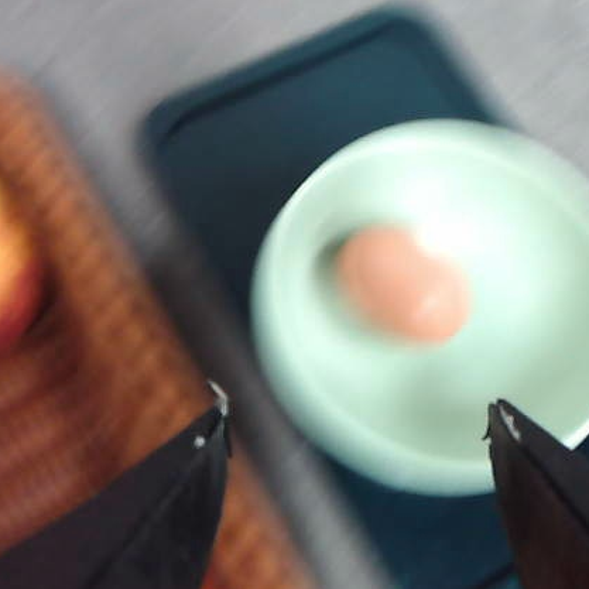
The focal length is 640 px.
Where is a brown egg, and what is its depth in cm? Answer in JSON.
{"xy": [410, 290], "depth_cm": 28.9}
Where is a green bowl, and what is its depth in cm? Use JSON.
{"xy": [548, 339], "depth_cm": 26.9}
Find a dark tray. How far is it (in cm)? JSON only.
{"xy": [233, 141], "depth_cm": 31.2}
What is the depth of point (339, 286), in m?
0.278
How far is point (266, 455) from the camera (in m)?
0.267
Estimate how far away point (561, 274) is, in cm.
27.2
